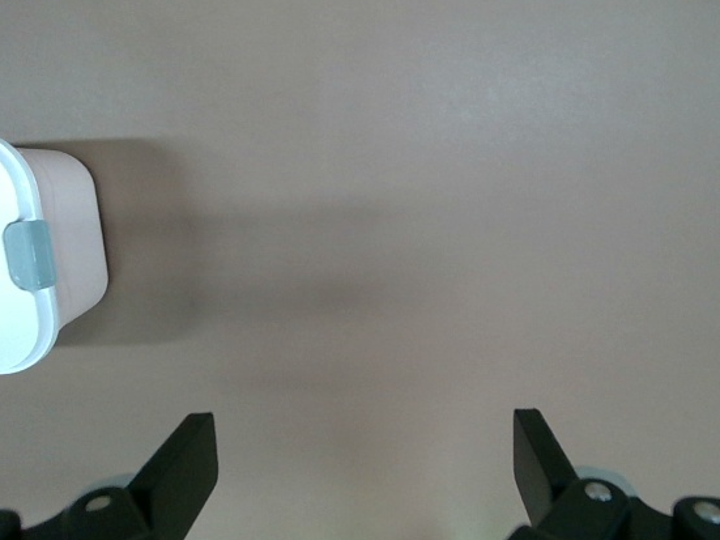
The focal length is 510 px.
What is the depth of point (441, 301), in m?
0.618
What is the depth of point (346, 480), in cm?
66.6
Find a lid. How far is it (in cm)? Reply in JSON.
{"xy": [17, 272], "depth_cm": 46.6}
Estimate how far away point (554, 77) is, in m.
0.569
